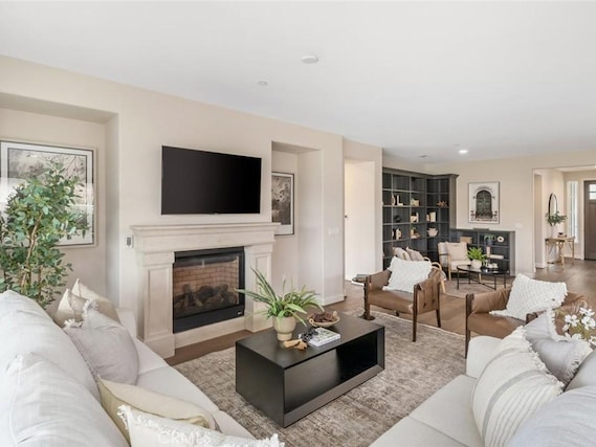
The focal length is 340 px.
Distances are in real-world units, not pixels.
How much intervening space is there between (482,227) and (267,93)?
657 cm

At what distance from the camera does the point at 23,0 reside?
2.03 meters

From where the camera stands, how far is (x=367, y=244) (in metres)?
6.45

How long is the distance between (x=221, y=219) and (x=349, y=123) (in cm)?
216

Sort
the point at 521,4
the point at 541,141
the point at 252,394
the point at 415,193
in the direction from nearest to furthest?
the point at 521,4
the point at 252,394
the point at 541,141
the point at 415,193

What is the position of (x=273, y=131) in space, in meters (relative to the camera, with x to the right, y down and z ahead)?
(-0.31, -1.20, 4.46)

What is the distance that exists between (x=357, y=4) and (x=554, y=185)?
32.3ft

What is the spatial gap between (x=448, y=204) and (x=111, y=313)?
7758mm

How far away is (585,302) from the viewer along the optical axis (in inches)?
110

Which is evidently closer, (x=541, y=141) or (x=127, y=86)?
(x=127, y=86)

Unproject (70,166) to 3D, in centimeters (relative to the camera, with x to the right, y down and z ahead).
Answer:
(-226, -56, 344)

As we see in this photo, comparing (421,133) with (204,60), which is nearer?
(204,60)

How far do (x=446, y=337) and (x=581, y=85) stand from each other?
2.85 metres

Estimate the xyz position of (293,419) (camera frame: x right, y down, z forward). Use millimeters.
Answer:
(-26, 1313, 2297)

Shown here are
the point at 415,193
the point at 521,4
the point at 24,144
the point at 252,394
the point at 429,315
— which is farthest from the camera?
the point at 415,193

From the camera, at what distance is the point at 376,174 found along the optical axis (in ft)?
20.6

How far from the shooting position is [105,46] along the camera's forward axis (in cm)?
256

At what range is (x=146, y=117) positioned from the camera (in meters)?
3.41

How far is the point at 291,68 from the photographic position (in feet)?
9.51

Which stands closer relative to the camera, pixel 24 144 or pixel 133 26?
pixel 133 26

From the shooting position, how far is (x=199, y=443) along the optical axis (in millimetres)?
829

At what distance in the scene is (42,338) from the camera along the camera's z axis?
128 cm

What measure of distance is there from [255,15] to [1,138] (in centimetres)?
262
